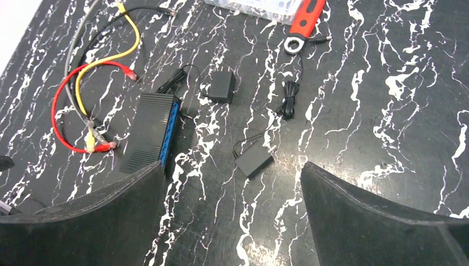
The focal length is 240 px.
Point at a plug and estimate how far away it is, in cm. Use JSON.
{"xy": [254, 159], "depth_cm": 35.5}
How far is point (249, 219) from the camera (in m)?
0.359
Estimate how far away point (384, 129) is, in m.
0.342
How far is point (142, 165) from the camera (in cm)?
37.4
